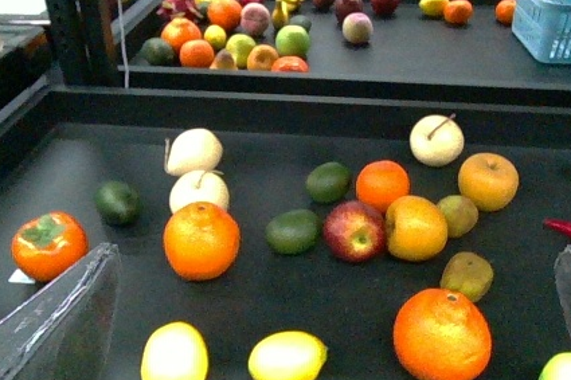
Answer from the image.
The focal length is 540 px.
1. Pushing the blue basket located at [568, 16] rightward: does that bring it nearer the image centre?
no
2. If my eyes are on the persimmon and I'm where the camera is, should I glance left or right to spot the apple?
right
3. Working rightmost-first in the camera view, which should be grasped before the other, the persimmon or the apple?
the apple
